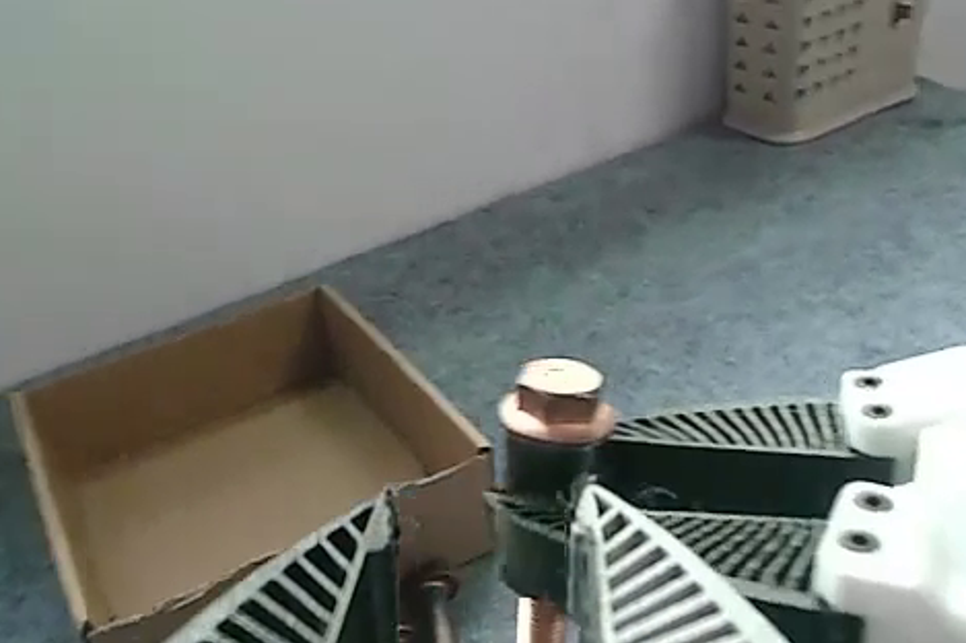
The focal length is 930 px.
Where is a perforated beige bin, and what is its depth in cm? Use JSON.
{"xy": [820, 3], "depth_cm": 59.1}
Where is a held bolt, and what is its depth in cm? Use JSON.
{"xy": [553, 417], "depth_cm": 16.2}
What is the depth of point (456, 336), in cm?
49.7
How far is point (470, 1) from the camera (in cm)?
53.9
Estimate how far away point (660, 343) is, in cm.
47.1
